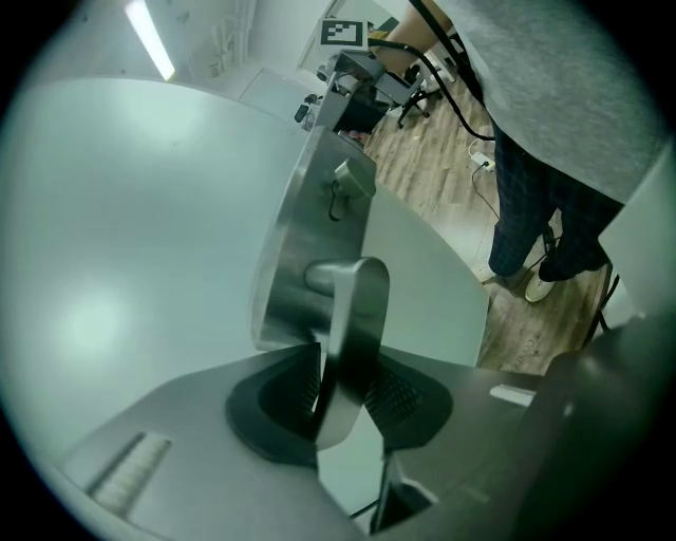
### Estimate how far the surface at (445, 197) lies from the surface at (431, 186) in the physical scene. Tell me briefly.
Looks like 17.7 cm.

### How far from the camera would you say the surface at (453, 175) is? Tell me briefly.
The camera is 93.1 cm from the surface at (453, 175).

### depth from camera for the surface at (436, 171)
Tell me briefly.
I'd say 105.8 cm.

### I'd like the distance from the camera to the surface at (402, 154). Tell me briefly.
141.8 cm or so.

